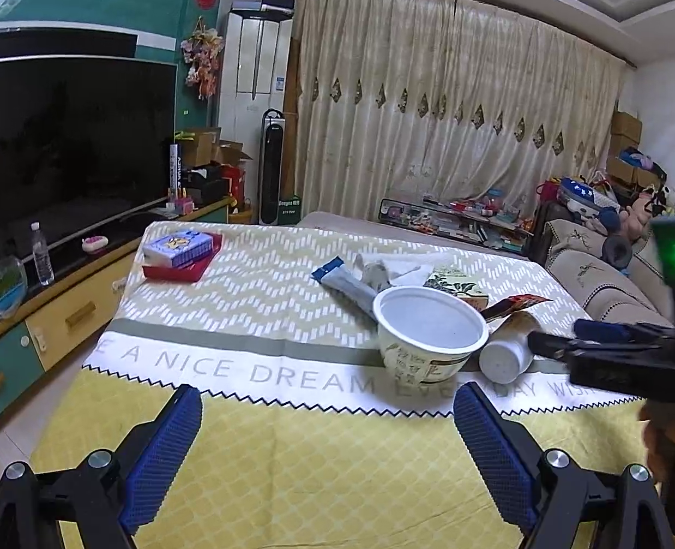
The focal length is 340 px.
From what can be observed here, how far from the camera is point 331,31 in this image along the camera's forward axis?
7.501ft

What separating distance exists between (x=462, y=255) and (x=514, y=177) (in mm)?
2598

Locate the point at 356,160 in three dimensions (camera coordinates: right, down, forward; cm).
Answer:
(16.4, -96.9, 273.1)

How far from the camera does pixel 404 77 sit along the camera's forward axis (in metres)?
2.385

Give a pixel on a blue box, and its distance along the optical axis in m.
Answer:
(182, 256), 0.352 m

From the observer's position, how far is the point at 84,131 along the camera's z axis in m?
1.076

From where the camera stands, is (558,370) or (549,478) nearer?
(549,478)

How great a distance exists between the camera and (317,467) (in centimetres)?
17.2

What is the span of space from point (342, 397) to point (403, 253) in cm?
26.3

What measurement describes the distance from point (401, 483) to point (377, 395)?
0.244 ft

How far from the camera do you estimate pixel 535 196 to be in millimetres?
2509

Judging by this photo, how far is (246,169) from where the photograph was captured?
230.7cm

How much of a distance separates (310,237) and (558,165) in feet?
9.446

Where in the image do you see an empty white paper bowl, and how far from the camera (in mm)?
(428, 333), 277 mm

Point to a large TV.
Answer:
[49,158]

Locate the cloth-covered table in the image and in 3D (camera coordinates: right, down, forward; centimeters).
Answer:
(305, 486), at (-1.7, 11.7, 15.9)

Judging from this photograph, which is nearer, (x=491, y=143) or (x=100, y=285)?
(x=100, y=285)

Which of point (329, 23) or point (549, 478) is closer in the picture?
point (549, 478)

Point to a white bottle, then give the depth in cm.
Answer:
(507,352), 24.0 cm

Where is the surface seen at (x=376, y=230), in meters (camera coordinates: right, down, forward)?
(0.280, -0.320, 2.388)

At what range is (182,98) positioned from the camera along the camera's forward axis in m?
1.886

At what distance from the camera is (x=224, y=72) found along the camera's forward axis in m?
2.002

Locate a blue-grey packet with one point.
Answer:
(346, 284)
